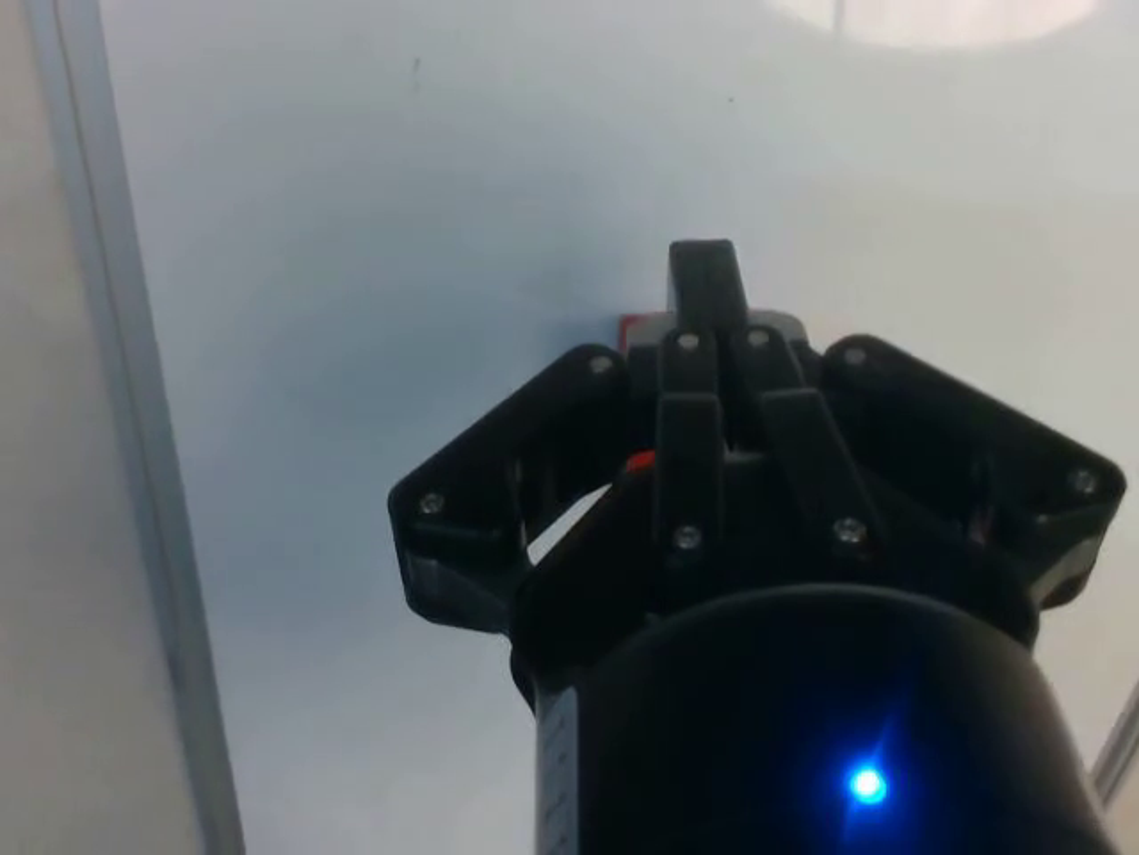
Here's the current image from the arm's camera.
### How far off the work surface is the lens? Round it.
About 12 inches.

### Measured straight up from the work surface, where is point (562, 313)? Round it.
About 0 inches.

